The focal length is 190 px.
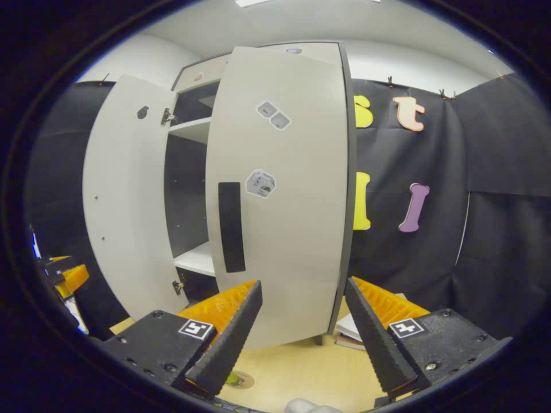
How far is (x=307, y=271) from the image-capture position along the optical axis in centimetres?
32.2

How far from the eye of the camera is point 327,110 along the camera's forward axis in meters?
0.287

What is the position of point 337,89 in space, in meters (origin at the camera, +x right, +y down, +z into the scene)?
(0.113, -0.269, 0.282)

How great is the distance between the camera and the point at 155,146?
0.406 m

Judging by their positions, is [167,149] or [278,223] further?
[167,149]

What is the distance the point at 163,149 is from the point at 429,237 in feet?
3.998

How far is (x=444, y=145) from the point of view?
0.588 m

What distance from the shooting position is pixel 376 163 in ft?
2.469

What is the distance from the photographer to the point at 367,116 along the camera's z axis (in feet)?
2.459

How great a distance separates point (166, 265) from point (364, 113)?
44.35 inches

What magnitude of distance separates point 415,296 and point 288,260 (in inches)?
41.78

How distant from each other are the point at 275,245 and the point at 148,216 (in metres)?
0.372

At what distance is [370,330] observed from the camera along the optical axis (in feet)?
0.226

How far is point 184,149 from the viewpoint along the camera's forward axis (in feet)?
1.752

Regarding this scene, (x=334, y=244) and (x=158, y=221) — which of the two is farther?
(x=158, y=221)

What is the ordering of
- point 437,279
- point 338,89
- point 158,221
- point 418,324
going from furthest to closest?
1. point 437,279
2. point 158,221
3. point 338,89
4. point 418,324

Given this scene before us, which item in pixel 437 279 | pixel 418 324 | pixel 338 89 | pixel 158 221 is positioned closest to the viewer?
pixel 418 324

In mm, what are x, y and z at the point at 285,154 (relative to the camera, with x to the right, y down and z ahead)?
(15, -96, 287)

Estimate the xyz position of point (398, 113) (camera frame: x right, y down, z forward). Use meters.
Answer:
(0.613, -0.562, 0.675)

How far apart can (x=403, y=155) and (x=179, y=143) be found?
95.0cm

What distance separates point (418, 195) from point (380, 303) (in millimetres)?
886

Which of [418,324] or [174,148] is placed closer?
[418,324]

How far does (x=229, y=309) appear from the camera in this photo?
9.8 centimetres
